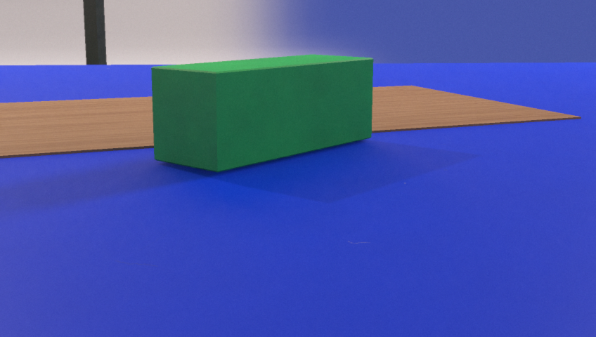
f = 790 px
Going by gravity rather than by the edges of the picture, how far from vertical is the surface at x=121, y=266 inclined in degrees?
90
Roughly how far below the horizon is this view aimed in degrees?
12
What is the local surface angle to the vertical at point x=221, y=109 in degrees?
0
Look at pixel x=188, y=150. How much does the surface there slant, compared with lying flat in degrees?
90
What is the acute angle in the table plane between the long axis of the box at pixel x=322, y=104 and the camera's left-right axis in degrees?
50
